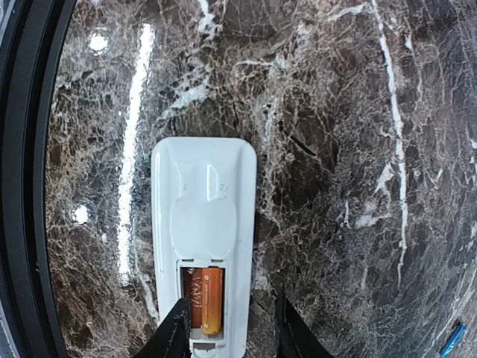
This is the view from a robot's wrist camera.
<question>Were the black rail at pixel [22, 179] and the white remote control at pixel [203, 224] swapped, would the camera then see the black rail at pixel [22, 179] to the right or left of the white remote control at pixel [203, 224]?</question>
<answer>right</answer>
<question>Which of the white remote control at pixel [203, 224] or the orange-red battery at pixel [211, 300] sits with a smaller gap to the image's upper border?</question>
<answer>the white remote control</answer>
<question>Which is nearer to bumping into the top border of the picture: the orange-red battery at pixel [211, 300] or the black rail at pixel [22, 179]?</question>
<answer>the black rail</answer>
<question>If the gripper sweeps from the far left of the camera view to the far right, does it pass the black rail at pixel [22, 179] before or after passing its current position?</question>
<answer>before</answer>
